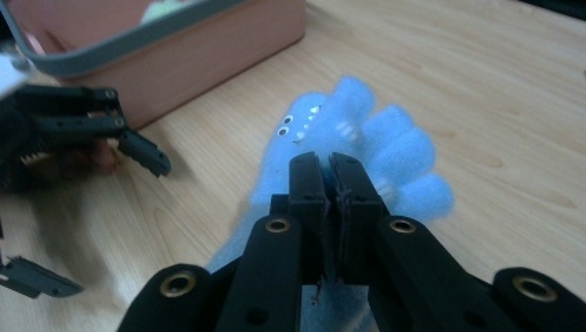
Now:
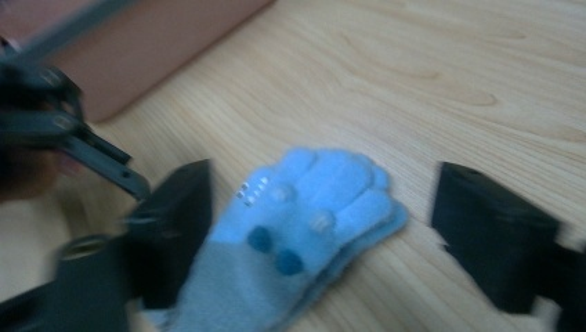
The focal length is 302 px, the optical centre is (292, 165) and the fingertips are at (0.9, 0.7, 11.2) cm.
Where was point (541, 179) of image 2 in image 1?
[541, 233]
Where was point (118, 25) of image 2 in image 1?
[168, 44]
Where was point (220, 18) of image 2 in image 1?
[254, 49]
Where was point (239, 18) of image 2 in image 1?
[269, 51]
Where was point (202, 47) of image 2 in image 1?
[231, 75]
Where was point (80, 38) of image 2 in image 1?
[132, 53]
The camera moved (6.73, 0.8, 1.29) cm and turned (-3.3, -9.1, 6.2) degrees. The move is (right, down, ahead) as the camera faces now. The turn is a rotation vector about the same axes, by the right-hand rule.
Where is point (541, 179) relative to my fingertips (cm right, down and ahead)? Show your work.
In image 1: (541, 233)
Lens distortion: small
With the camera's turn undone = (541, 233) rotated by (3.3, 9.1, -6.2) degrees = (638, 190)
Shift in x = 638 - 541 = 97 px
Pixels from centre = 638 - 292 = 346 px
Depth = (focal length * move right - pixels from centre * move ahead) / shift = (302 * 6.73 - 346 * 1.29) / 97 = (2032.46 - 446.34) / 97 = 1586.12 / 97 = 16.4 cm
Right of the camera ≈ 13.7 cm
Down from the camera ≈ 0.7 cm
From the fingertips = (right, down, depth) - fingertips = (13.7, 0.7, 16.4) - (0.9, 0.7, 11.2) = (12.8, 0.0, 5.2) cm
Between the fingers? no
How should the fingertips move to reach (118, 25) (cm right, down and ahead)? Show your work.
In image 1: (168, 44)
Lens distortion: small
With the camera's turn undone = (168, 44) rotated by (3.3, 9.1, -6.2) degrees = (206, 42)
Shift in x = 206 - 118 = 88 px
Pixels from centre = 206 - 292 = -86 px
Depth = (focal length * move right - pixels from centre * move ahead) / shift = (302 * 6.73 - (-86) * 1.29) / 88 = (2032.46 - (-110.94)) / 88 = 2143.4 / 88 = 24.4 cm
Right of the camera ≈ -14.3 cm
Down from the camera ≈ -11.4 cm
From the fingertips = (right, down, depth) - fingertips = (-14.3, -11.4, 24.4) - (0.9, 0.7, 11.2) = (-15.2, -12.1, 13.2) cm
Between the fingers? no
